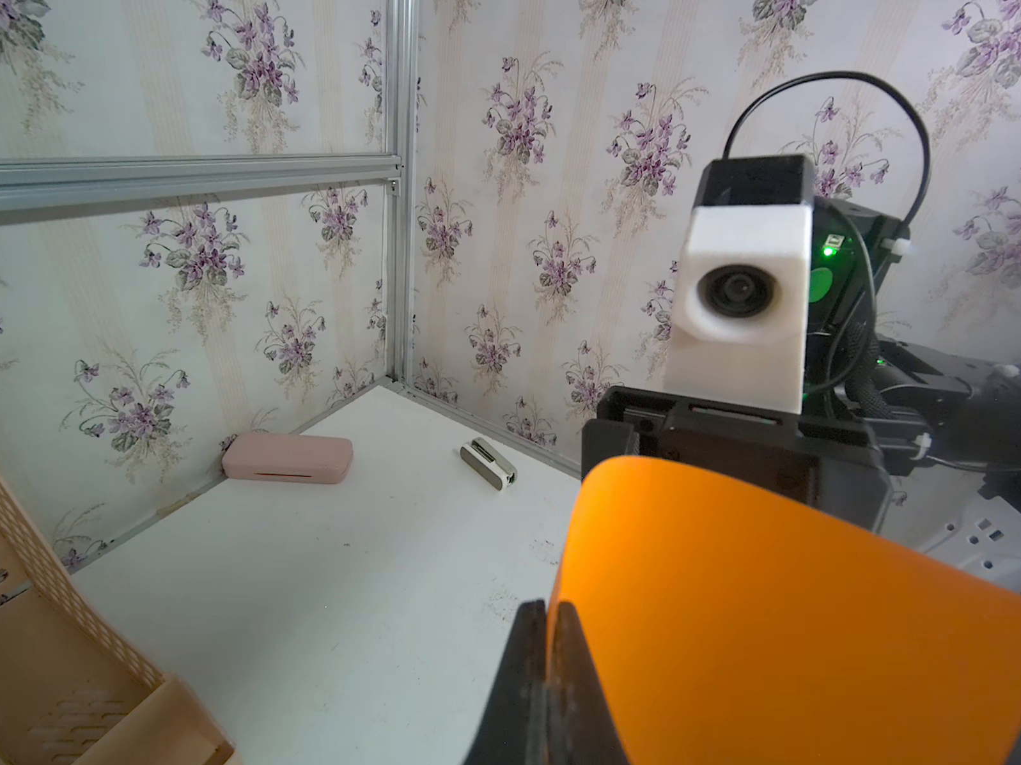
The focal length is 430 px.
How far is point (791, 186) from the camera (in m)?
0.123
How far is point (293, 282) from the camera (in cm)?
66.8
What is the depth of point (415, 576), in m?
0.553
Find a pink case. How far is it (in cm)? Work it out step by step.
Location: (263, 456)
Opposite edges: (286, 481), (288, 435)
Size in pixels = √((288 − 286)² + (481 − 435)²) = 46 px
True size ≈ 6.8 cm
Distance = focal length × true size ÷ size in pixels = 430 × 6.8 ÷ 46 = 63.6 cm
